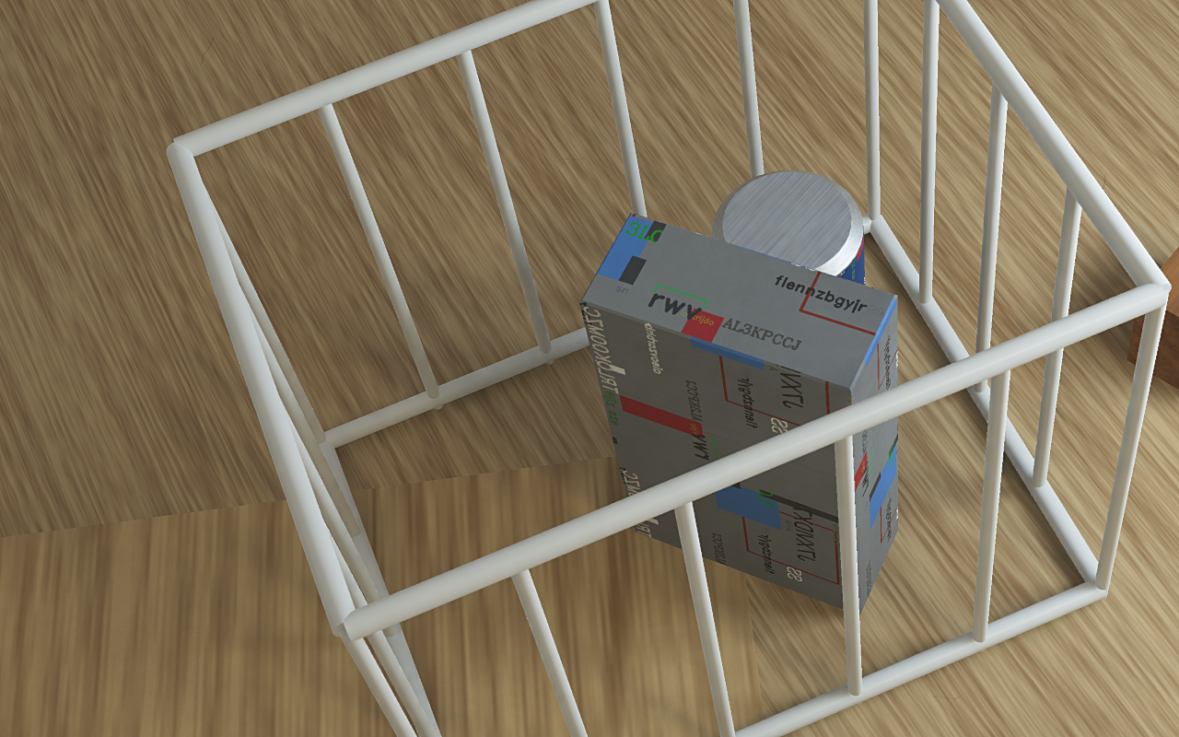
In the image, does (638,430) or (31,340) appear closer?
(638,430)

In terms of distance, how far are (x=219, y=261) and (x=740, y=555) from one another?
0.795 ft

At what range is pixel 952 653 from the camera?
713 millimetres

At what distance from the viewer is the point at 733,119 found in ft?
2.875

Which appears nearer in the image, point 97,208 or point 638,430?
point 638,430

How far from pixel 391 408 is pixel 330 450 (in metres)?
0.031

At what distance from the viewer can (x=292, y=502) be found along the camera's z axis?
559 mm

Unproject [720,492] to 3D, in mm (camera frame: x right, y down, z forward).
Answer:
(48, 45, 702)

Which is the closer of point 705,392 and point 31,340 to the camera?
point 705,392

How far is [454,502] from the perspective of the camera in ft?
2.581

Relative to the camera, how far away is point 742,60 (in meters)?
0.712

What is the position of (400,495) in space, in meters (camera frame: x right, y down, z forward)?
(-0.078, 0.052, 0.792)

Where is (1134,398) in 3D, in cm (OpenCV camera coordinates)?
(17.2, 0.9, 60.7)

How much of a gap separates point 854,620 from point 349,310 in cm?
29.5

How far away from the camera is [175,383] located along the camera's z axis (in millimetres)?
838

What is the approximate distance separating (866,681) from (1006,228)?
0.728ft

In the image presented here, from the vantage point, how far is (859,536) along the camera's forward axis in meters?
0.686

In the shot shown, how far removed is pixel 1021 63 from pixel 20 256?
1.529 ft

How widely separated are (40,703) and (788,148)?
39.6 cm

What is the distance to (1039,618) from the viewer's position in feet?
2.351

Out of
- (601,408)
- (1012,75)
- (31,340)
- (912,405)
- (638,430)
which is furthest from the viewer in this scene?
(31,340)

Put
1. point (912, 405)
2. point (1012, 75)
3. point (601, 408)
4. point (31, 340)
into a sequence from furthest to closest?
point (31, 340), point (601, 408), point (1012, 75), point (912, 405)

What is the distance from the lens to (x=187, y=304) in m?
0.861
